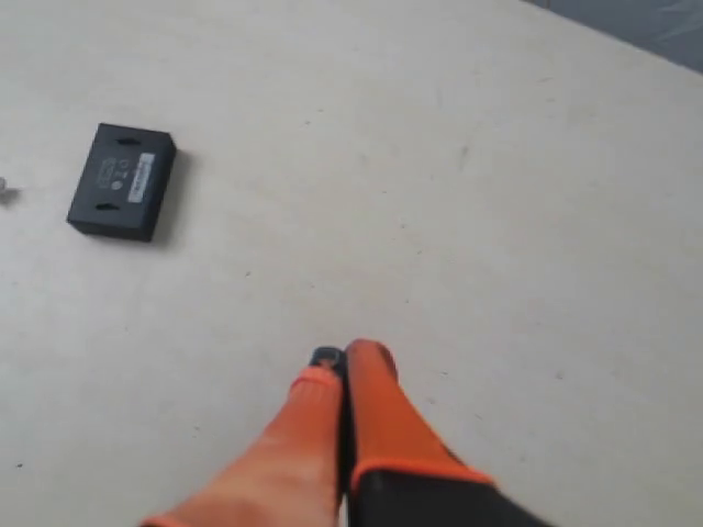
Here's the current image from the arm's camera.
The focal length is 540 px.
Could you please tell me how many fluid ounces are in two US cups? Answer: 16 US fluid ounces
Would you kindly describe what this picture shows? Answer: A gripper with orange and black fingers points over a pale, speckled surface, with a small black rectangular device with a white label lying to the upper left.
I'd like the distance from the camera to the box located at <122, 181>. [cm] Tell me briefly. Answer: It's 39.7 centimetres away.
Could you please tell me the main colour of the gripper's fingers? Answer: Orange
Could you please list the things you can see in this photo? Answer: Gripper fingers, a labelled rectangular device, a pale surface, a small object at the left edge
